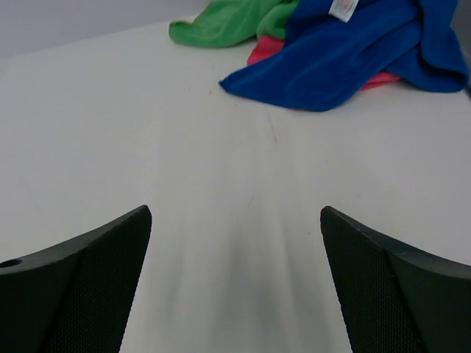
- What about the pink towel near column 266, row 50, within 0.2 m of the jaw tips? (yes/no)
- No.
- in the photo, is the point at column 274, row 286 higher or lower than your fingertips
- Lower.
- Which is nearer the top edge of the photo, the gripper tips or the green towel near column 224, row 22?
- The green towel near column 224, row 22.
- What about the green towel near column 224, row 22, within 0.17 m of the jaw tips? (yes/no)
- No.
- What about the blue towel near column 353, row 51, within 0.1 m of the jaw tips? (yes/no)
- No.
